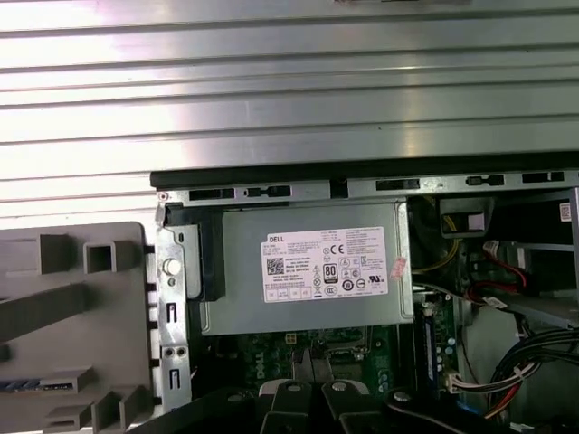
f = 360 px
<question>narrower than 6 centimeters, the grey power-supply box? Reply YES or NO.</question>
<answer>NO</answer>
<question>Compute the real length of the grey power-supply box. Report lengths in cm.</question>
<answer>11.5</answer>
